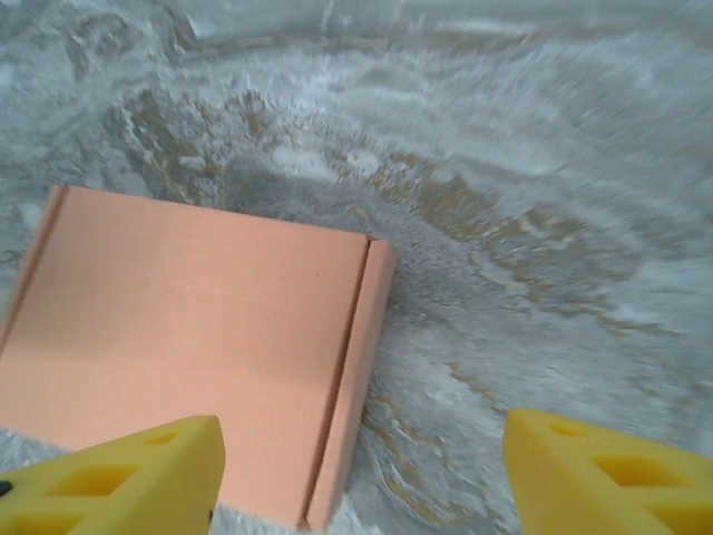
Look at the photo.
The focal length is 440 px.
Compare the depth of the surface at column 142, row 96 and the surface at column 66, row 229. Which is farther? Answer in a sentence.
Measured from the camera, the farther of the surface at column 142, row 96 and the surface at column 66, row 229 is the surface at column 142, row 96.

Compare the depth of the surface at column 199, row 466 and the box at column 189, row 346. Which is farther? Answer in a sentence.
Measured from the camera, the farther of the surface at column 199, row 466 and the box at column 189, row 346 is the box at column 189, row 346.

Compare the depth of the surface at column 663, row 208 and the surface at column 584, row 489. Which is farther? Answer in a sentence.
Measured from the camera, the farther of the surface at column 663, row 208 and the surface at column 584, row 489 is the surface at column 663, row 208.

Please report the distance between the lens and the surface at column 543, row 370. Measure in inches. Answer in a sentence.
Looking through the camera, the surface at column 543, row 370 is about 6.9 inches away.

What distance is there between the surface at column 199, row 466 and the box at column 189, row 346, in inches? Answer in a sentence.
Between the surface at column 199, row 466 and the box at column 189, row 346, the distance is 3.4 inches.

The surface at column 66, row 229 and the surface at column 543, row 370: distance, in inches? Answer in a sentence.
From the surface at column 66, row 229 to the surface at column 543, row 370 it is 8.3 inches.

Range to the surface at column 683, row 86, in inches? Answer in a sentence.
The depth of the surface at column 683, row 86 is 7.6 inches.

